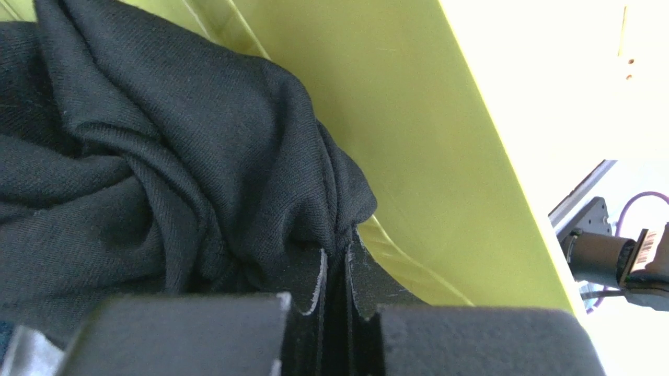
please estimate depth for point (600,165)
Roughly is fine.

The depth is 0.50 meters.

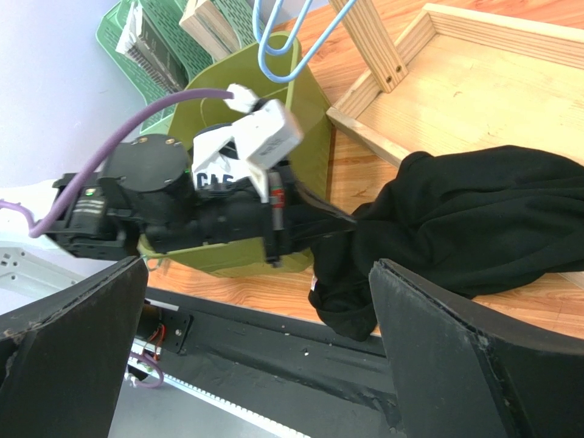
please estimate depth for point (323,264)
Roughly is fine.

The depth is 0.52 meters.

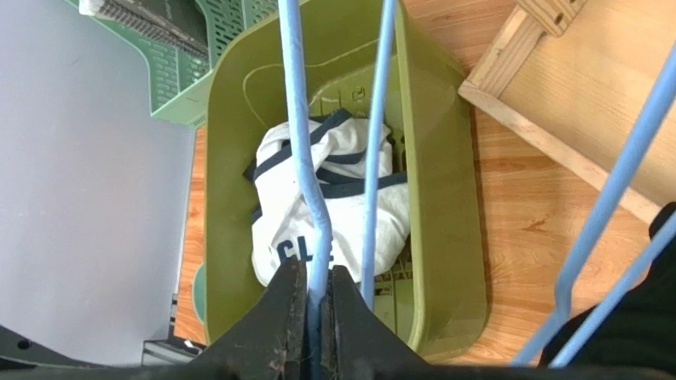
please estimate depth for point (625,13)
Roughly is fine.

The depth is 0.52 meters.

